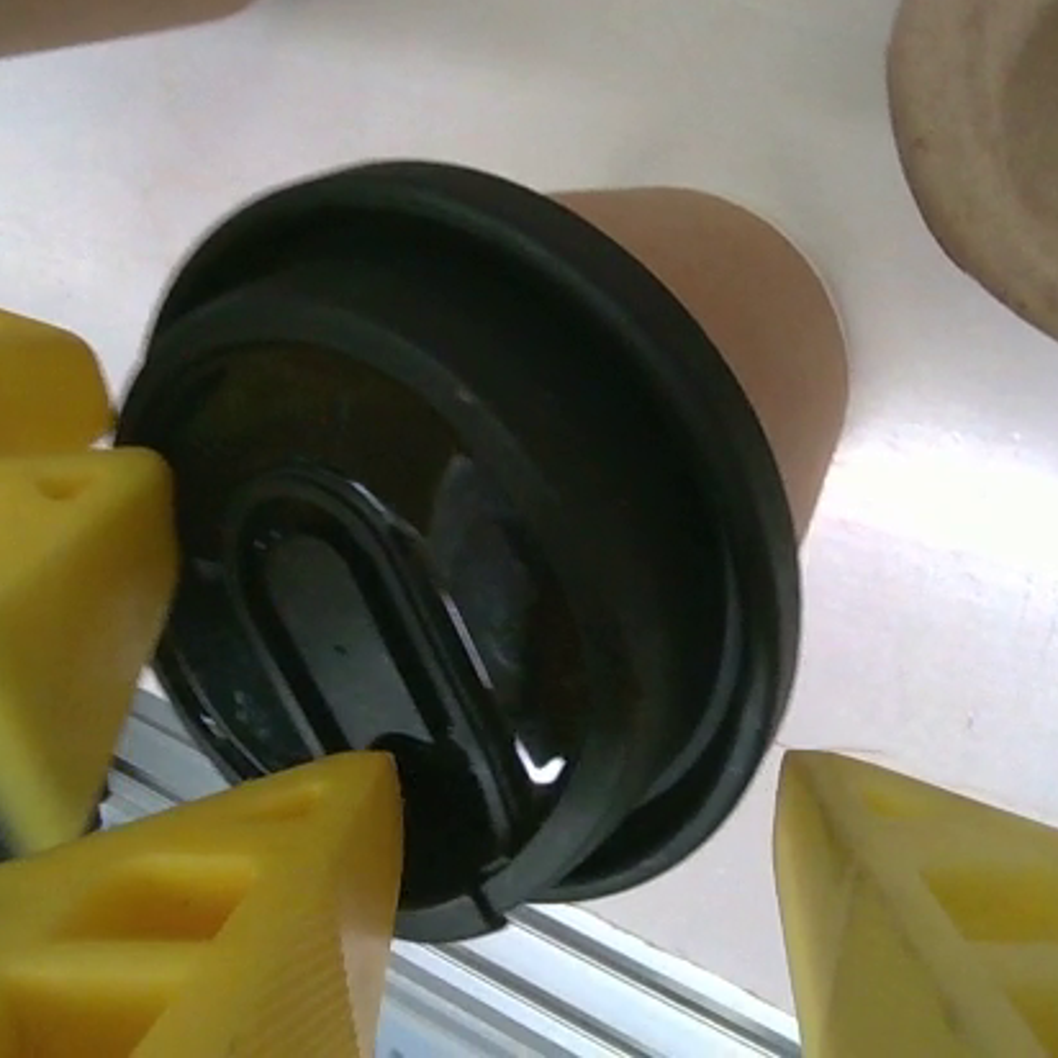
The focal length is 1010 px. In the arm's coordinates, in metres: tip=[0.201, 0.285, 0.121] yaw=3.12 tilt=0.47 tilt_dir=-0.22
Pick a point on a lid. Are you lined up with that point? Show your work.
Lid: at (486, 525)
Spot straight below the gripper: (596, 793)
Error right in the image ~ -0.013 m
Error up in the image ~ 0.025 m
Image right, in the arm's axes = (cos(yaw), sin(yaw)) = (cos(3.12), sin(3.12)) = (-1.000, 0.022)
Image up, in the arm's axes = (-sin(yaw), cos(yaw)) = (-0.022, -1.000)
Move = error right * image right + error up * image up = -0.013 * (-1.000, 0.022) + 0.025 * (-0.022, -1.000) = (0.012, -0.025) m
New position = tip + move = (0.201, 0.285) + (0.012, -0.025) = (0.213, 0.260) m
Length of the move = sqrt(0.012**2 + (-0.025)**2) = 0.028 m
Lined up (within 0.02 m)? 0.028 >= 0.02, so no
